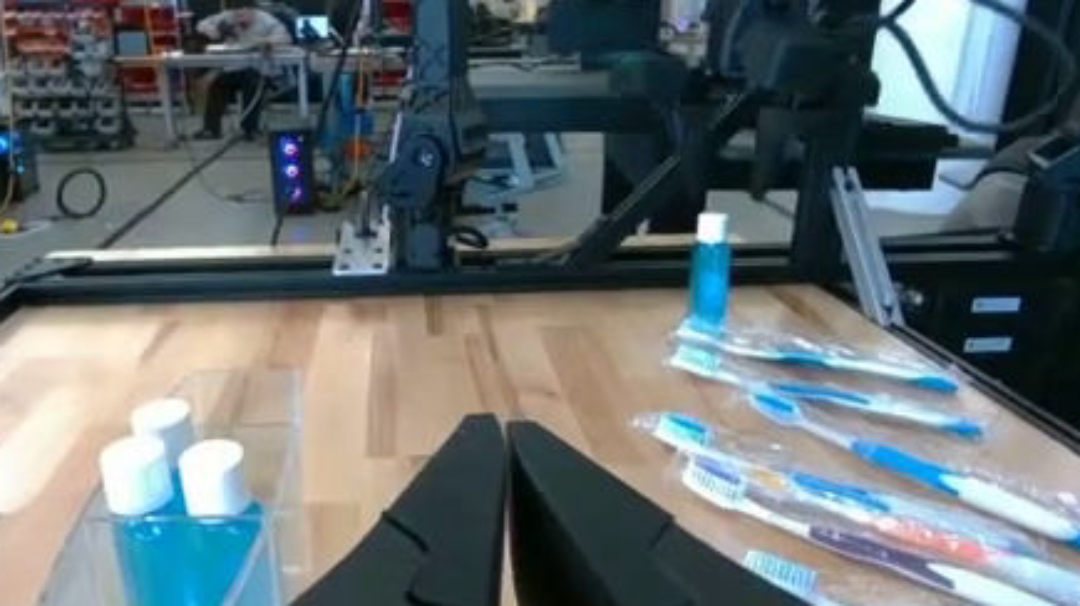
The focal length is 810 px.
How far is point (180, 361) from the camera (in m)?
0.611
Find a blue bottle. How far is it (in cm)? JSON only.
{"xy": [227, 512], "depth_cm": 28.7}
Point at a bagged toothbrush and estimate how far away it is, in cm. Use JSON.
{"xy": [746, 373], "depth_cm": 57.0}
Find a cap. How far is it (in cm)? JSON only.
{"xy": [214, 460], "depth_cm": 28.8}
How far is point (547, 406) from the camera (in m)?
0.535
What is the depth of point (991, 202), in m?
0.871
